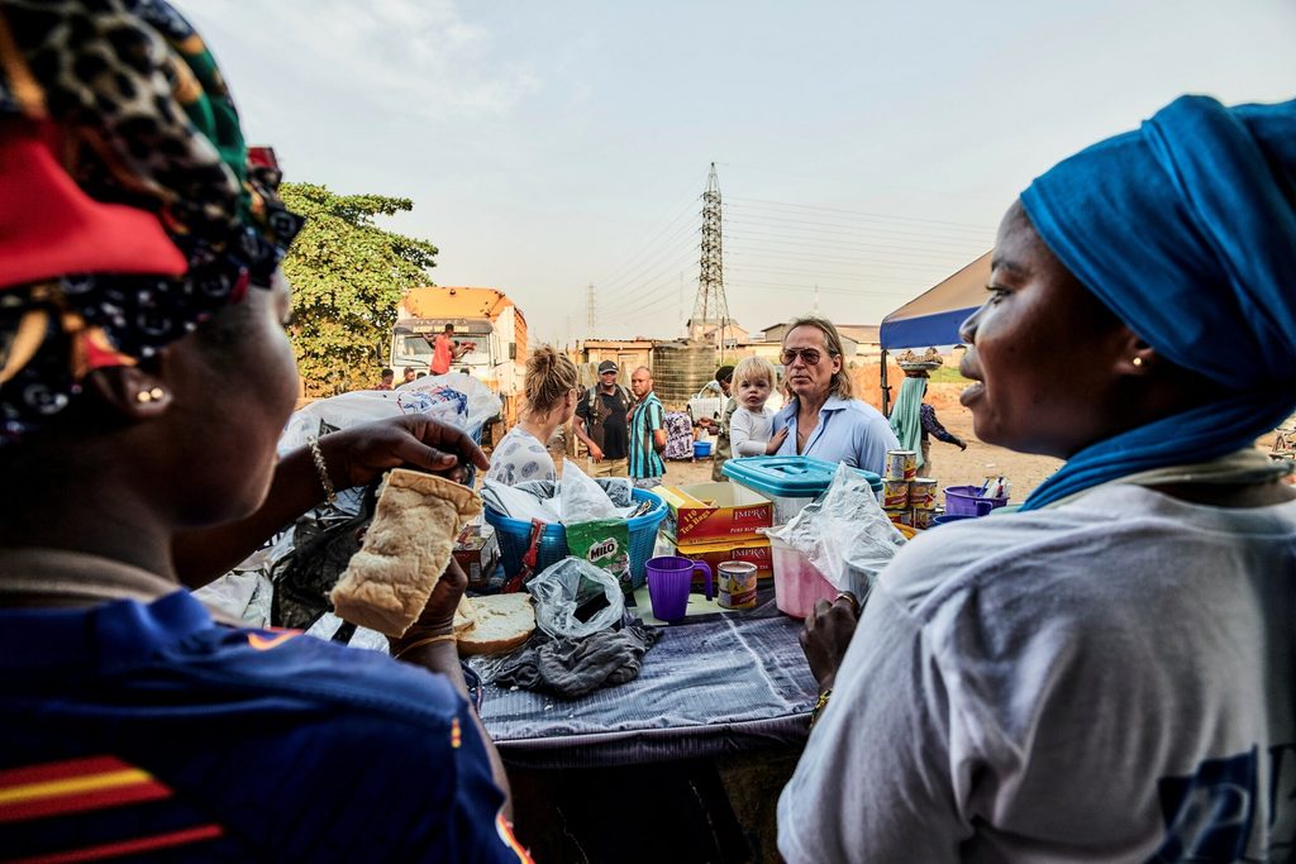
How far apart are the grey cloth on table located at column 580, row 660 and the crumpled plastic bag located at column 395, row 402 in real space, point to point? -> 0.63 m
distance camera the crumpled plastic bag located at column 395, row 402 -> 1.43 m
